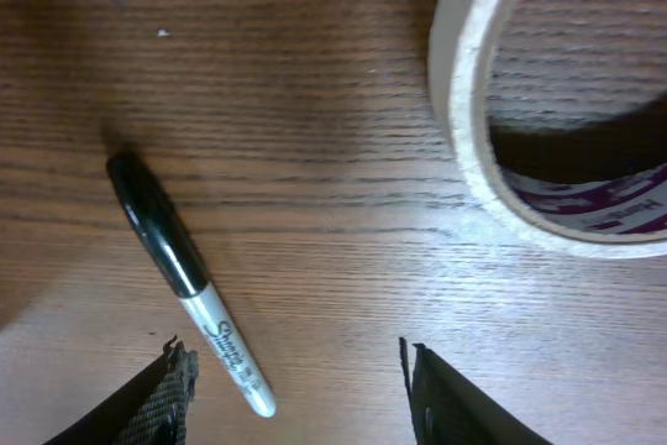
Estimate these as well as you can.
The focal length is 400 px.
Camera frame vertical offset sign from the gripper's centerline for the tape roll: Up.
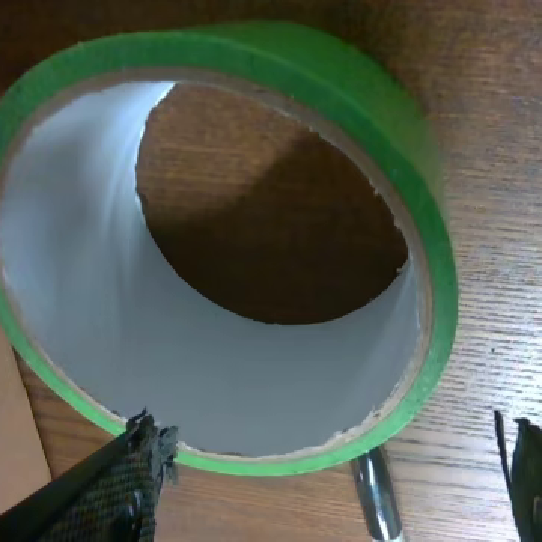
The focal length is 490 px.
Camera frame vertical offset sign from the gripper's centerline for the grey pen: Down.
